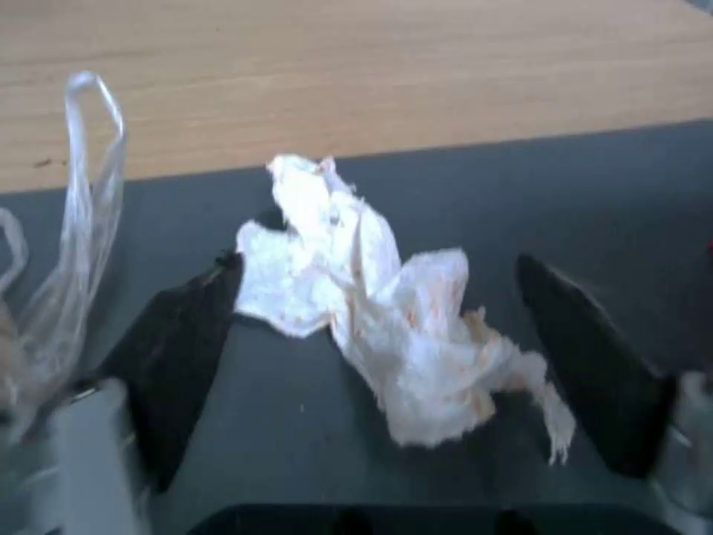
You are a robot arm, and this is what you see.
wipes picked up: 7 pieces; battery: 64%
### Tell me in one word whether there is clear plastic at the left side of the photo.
Yes

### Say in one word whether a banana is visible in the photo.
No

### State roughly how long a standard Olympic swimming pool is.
A standard Olympic swimming pool is 50 metres long.

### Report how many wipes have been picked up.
7 pieces

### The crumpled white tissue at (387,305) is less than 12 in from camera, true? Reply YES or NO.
YES.

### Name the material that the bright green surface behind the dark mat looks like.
It's light brown, and looks like wood.

